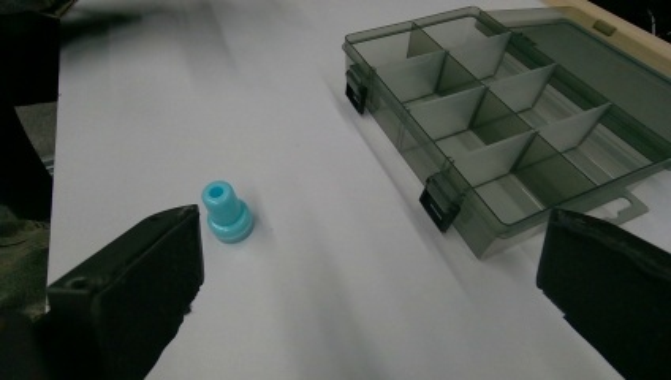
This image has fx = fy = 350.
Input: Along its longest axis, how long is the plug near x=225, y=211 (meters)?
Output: 0.040 m
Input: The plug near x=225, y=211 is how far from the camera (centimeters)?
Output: 19.4 cm
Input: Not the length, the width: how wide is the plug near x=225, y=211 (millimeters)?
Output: 25 mm
